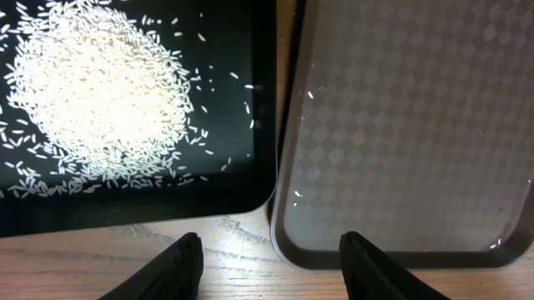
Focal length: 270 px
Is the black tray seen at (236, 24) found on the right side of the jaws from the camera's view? No
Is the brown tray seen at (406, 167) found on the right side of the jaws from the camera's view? Yes
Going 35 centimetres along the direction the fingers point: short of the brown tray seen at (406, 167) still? No
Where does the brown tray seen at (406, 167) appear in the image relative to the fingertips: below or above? Above.
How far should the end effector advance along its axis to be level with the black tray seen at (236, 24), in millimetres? 146 millimetres forward.
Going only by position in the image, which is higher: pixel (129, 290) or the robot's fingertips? The robot's fingertips.
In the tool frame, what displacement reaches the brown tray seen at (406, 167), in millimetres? 131 millimetres right, 55 millimetres down, 152 millimetres forward.
